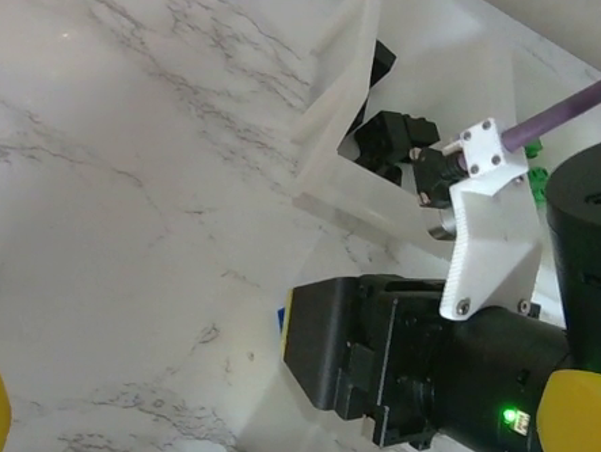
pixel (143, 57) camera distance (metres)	0.325
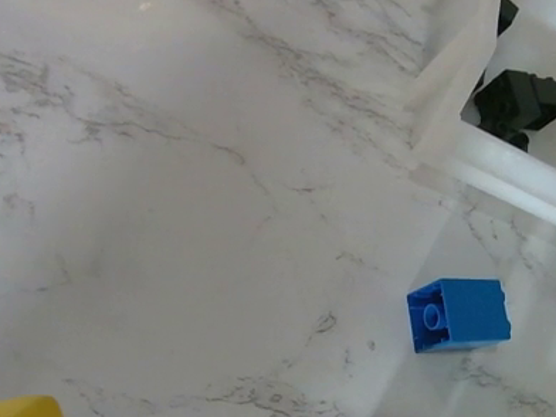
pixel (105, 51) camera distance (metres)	0.284
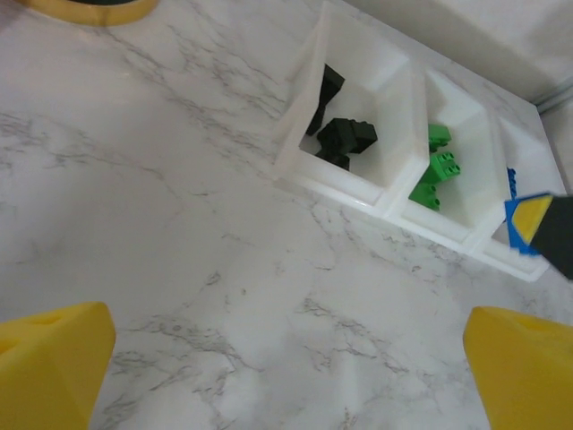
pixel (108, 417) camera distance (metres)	0.211
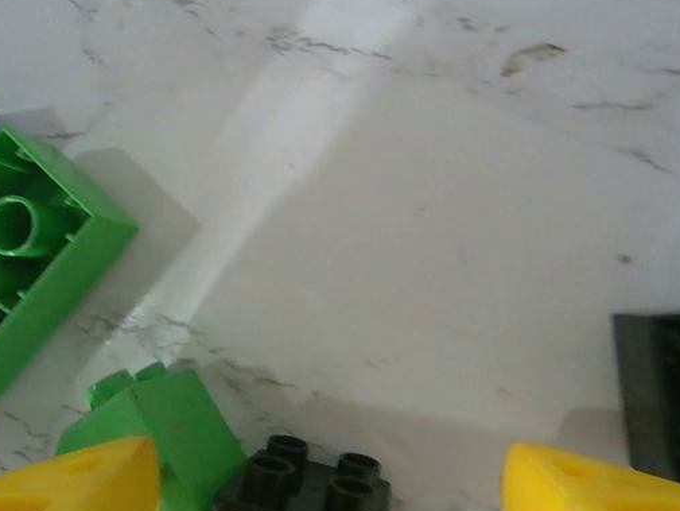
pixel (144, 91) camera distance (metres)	0.134
